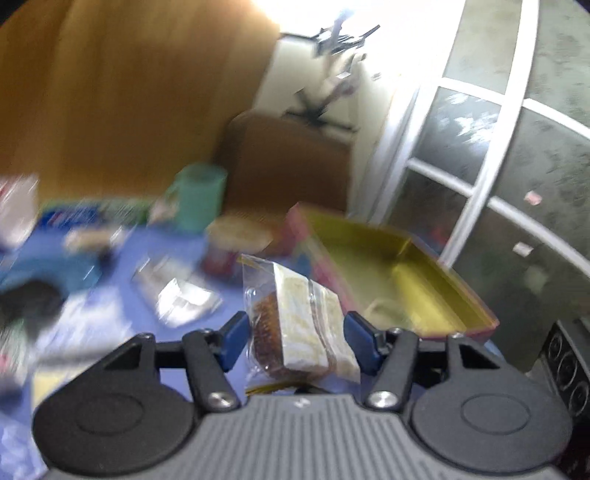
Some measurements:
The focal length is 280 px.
pixel (75, 286) range from camera (centimeters): 22
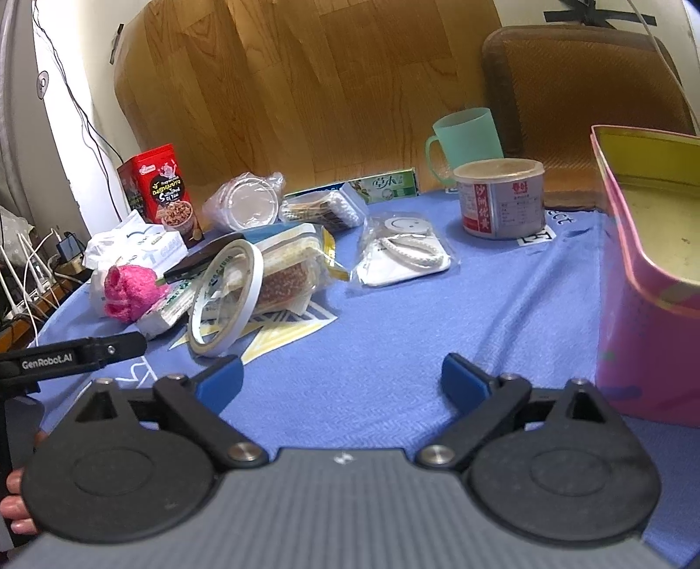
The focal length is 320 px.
pixel (452, 90) range from camera (centimeters): 41
